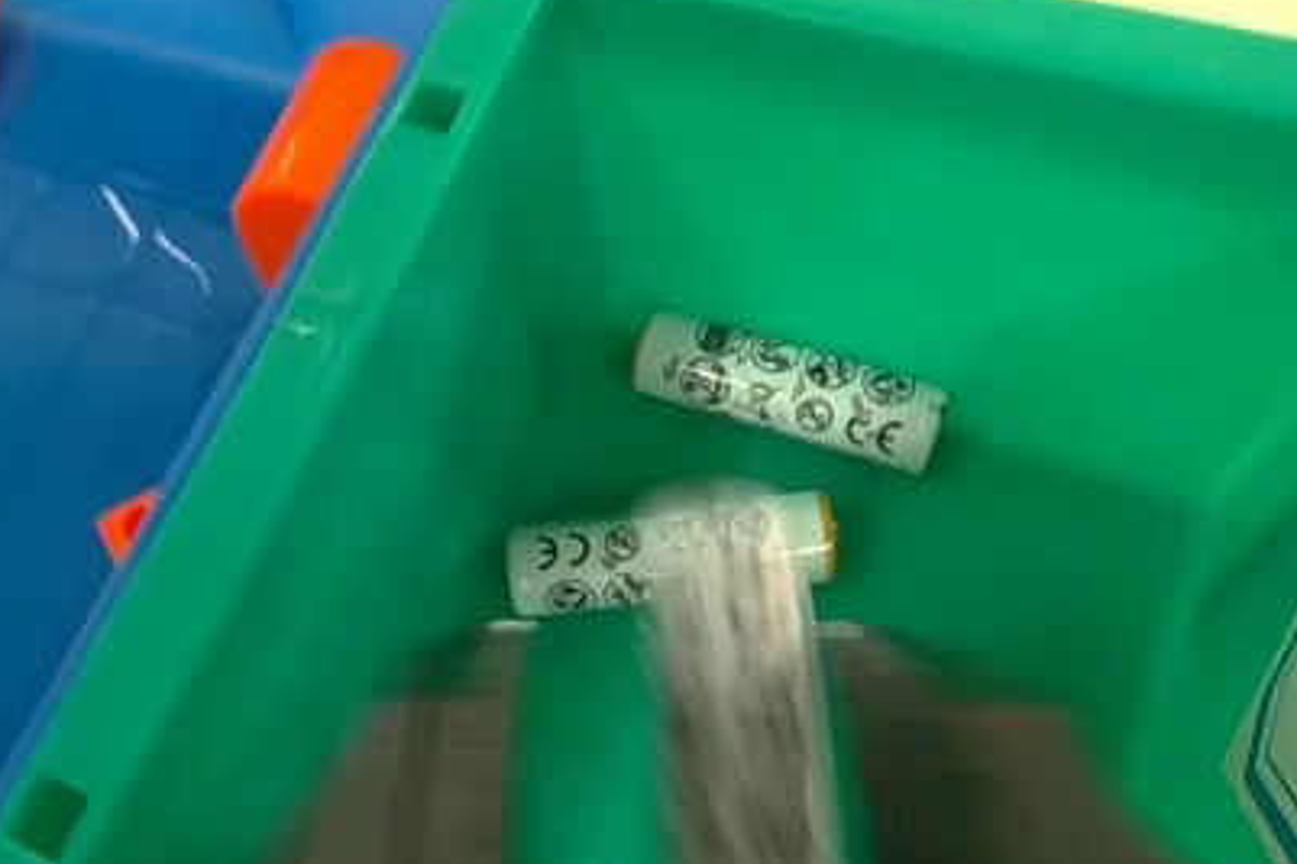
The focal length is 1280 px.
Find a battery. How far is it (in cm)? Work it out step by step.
Location: (800, 393)
Edges: (638, 345), (936, 433)
Size in the image = √((936 − 638)² + (433 − 345)²) = 311 px
Actual size ≈ 4.9 cm
Distance from the camera = focal length × actual size ÷ size in the image = 1280 × 4.9 ÷ 311 = 20.2 cm
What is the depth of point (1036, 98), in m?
0.141
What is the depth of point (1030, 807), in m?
0.070
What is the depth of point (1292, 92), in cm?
13.1
